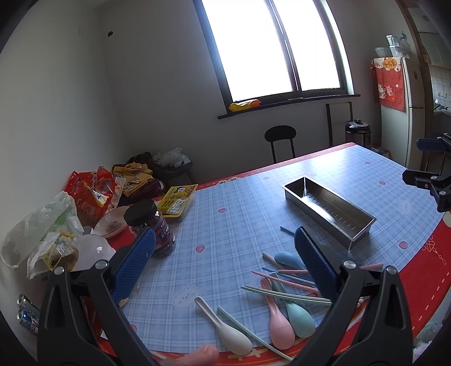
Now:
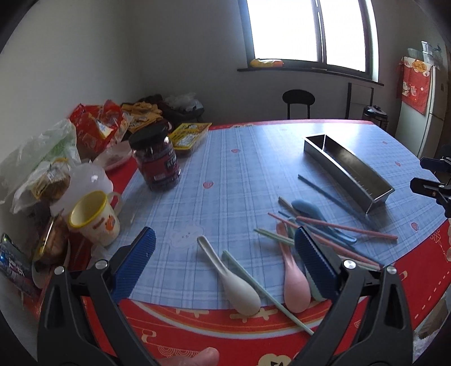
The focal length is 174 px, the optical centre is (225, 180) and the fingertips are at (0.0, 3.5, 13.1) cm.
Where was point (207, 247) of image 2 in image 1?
[203, 306]
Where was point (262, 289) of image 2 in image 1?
[252, 335]
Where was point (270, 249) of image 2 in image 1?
[257, 302]
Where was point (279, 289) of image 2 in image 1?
[267, 333]
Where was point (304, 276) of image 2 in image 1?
[287, 321]
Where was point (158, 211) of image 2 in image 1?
[160, 276]
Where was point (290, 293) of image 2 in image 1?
[276, 335]
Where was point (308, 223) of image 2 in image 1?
[289, 274]
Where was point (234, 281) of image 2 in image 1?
[228, 330]
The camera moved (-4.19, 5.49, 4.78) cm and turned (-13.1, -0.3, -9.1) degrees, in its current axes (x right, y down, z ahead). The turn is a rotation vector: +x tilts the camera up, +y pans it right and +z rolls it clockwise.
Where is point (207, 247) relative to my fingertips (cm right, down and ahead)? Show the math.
In image 1: (203, 306)
Lens distortion: too large to triangulate
Estimated depth ≈ 26.3 cm
Right of the camera ≈ -2.9 cm
Down from the camera ≈ 10.7 cm
Offset = (right, down, depth) - fingertips = (-2.9, 10.7, 26.3) - (0.0, 3.5, 13.1) = (-2.9, 7.2, 13.2) cm
Between the fingers? no
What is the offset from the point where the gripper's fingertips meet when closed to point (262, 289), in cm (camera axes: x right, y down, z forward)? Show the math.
In image 1: (252, 335)
Lens distortion: too large to triangulate
Estimated depth ≈ 19.9 cm
Right of the camera ≈ 5.0 cm
Down from the camera ≈ 14.8 cm
Offset = (right, down, depth) - fingertips = (5.0, 14.8, 19.9) - (0.0, 3.5, 13.1) = (5.0, 11.3, 6.8) cm
Between the fingers? no
